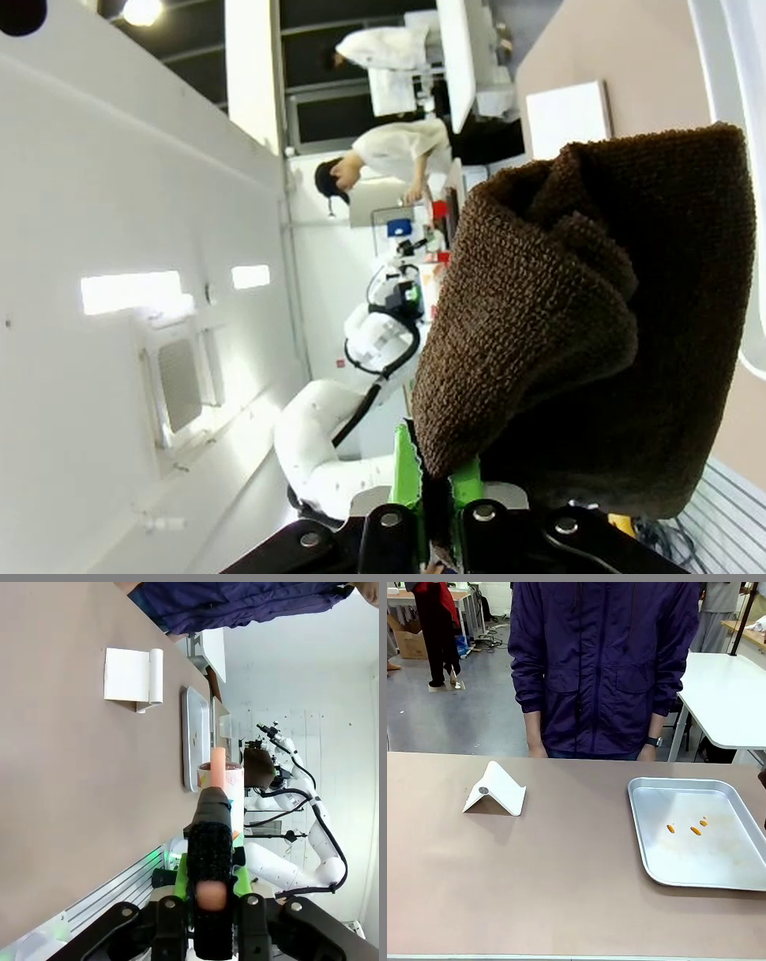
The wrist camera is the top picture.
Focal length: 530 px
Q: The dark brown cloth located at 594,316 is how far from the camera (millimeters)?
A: It's 108 mm away.
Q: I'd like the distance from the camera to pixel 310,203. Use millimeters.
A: Depth: 6438 mm.
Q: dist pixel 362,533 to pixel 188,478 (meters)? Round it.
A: Around 3.27 m, point to point.
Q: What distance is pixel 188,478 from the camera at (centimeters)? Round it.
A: Depth: 295 cm.
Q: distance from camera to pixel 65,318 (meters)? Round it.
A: Approximately 2.09 m.
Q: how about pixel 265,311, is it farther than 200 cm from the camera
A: yes
